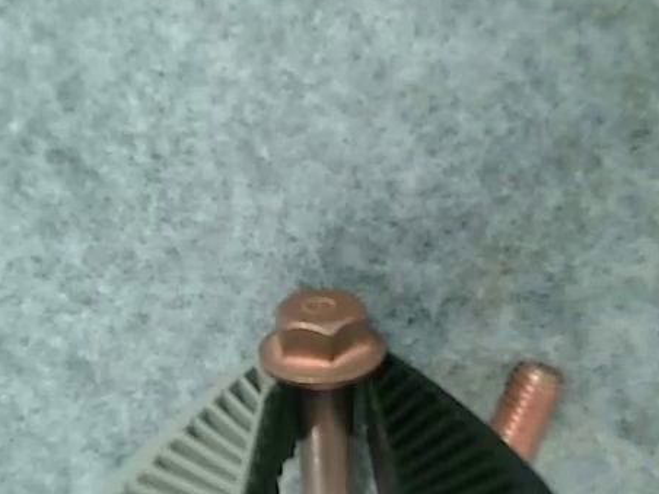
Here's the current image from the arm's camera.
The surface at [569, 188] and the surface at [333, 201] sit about 4 centimetres from each other.
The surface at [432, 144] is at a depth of 10 centimetres.
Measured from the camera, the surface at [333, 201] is 10 centimetres away.
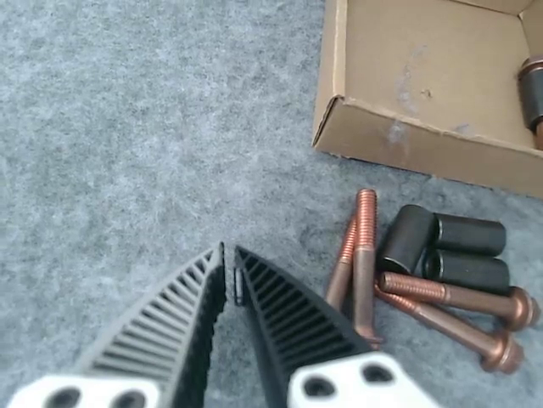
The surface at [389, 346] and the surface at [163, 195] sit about 11 centimetres from each other.
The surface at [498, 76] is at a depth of 22 centimetres.
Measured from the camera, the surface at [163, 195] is 17 centimetres away.
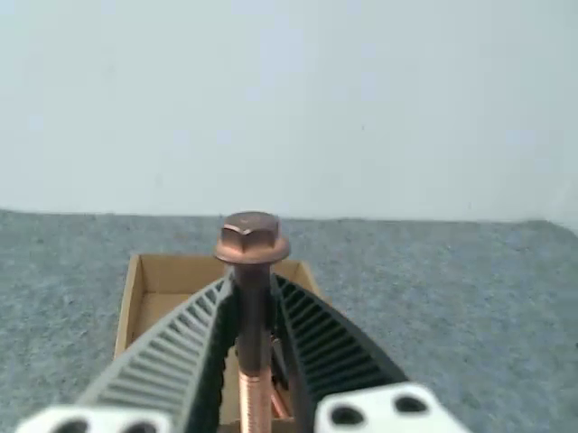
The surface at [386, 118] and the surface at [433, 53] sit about 9 centimetres from each other.
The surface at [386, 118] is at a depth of 49 centimetres.
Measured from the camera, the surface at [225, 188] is 47 centimetres away.
